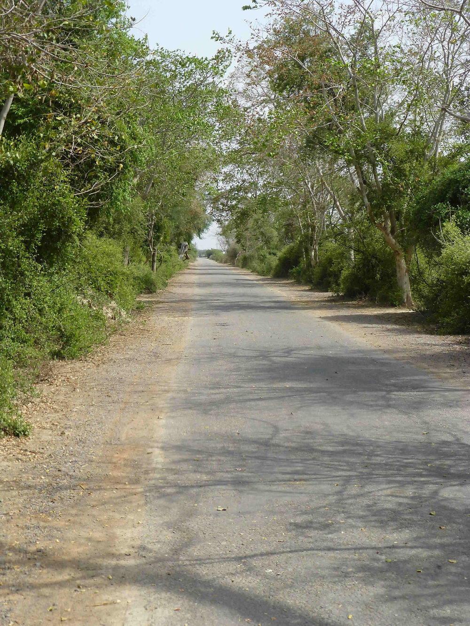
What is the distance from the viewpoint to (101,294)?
14.1m

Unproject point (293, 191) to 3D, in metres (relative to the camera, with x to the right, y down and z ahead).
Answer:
(3.41, -7.03, 35.62)

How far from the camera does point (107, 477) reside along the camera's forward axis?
5527 millimetres

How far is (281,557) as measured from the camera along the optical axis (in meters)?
4.00

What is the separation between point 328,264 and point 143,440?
26.5m

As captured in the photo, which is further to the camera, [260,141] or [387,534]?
[260,141]

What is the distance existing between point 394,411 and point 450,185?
35.7 feet

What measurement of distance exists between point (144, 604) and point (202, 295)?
2530 cm

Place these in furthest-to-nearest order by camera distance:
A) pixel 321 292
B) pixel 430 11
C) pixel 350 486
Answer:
pixel 321 292, pixel 430 11, pixel 350 486

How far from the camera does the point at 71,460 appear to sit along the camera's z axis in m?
5.95

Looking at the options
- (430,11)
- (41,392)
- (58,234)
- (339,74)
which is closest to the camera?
(41,392)

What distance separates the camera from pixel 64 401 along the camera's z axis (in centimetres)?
817

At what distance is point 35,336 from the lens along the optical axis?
993 cm

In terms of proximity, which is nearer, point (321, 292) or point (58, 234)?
point (58, 234)

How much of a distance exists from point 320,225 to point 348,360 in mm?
25143

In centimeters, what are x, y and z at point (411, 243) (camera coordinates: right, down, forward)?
(556, -219, 1939)

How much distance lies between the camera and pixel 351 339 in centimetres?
1373

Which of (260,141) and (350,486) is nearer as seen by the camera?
(350,486)

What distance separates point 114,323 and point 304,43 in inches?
474

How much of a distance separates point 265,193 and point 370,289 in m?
11.8

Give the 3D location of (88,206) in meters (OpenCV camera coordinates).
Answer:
(-3.01, -2.19, 12.66)

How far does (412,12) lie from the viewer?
52.9 feet

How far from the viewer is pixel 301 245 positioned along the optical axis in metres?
40.9
